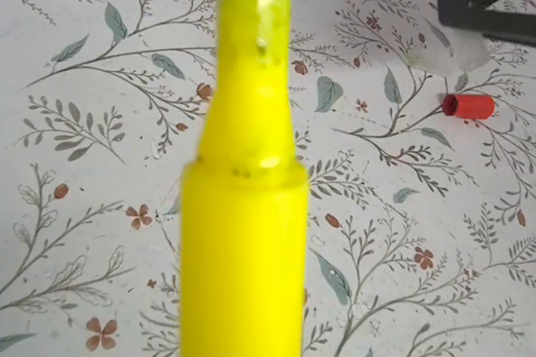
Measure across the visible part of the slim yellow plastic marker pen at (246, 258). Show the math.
Physical size ≈ 1.4 cm
Edges: (181, 257), (304, 260)
Apparent size = √((304 − 181)² + (260 − 257)²) = 123 px
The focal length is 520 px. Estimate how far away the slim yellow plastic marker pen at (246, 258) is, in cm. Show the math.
Distance = focal length × physical size / apparent size = 520 × 1.4 / 123 = 5.9 cm
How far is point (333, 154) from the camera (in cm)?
32.9
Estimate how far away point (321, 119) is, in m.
0.341
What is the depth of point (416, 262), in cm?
31.1
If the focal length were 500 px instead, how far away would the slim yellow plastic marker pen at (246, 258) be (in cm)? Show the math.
Distance = focal length × physical size / apparent size = 500 × 1.4 / 123 = 5.7 cm
